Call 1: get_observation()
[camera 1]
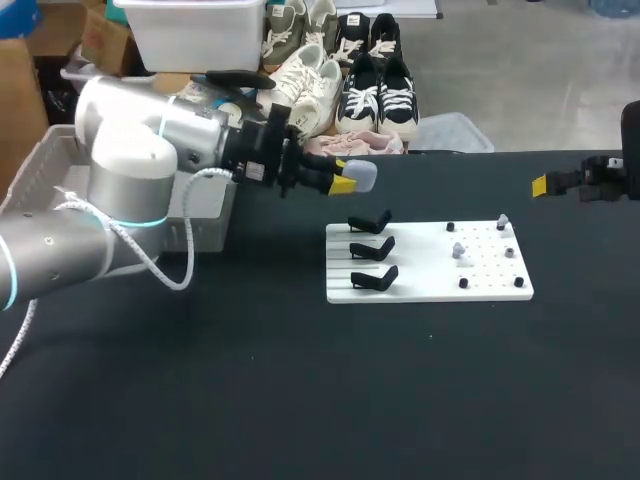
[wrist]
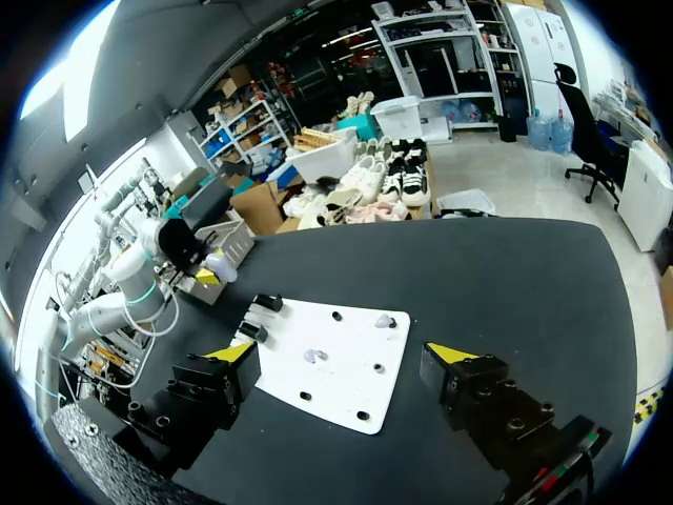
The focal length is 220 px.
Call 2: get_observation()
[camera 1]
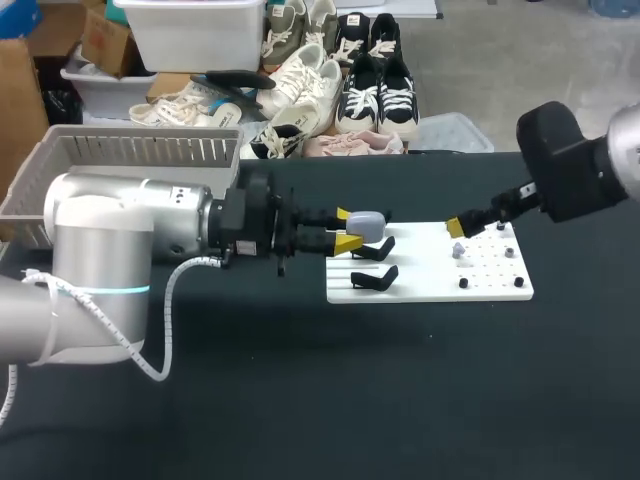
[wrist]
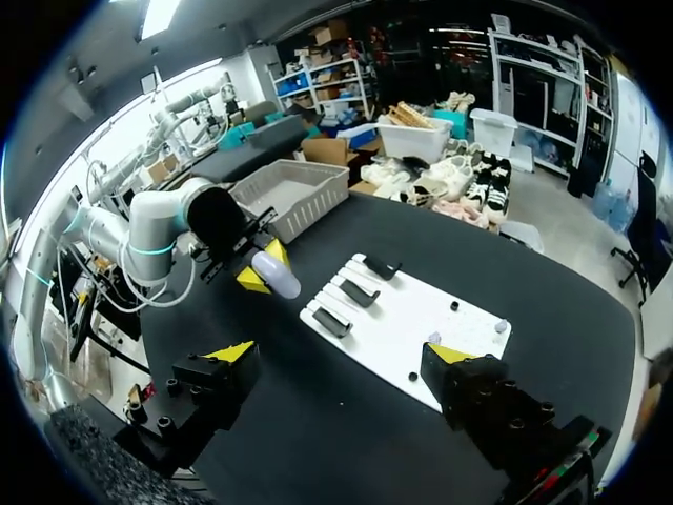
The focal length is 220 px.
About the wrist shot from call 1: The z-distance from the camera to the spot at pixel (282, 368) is 28.9 cm.
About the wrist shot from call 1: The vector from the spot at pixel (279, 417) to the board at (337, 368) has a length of 11.3 cm.
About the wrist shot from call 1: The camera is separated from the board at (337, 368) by 26.0 cm.
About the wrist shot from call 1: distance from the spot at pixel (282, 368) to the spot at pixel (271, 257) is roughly 28.8 cm
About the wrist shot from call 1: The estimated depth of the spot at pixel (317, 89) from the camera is 292.9 cm.
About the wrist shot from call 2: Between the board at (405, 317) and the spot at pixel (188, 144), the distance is 314.7 cm.
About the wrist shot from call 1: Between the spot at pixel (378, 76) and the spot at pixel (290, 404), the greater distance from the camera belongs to the spot at pixel (378, 76).
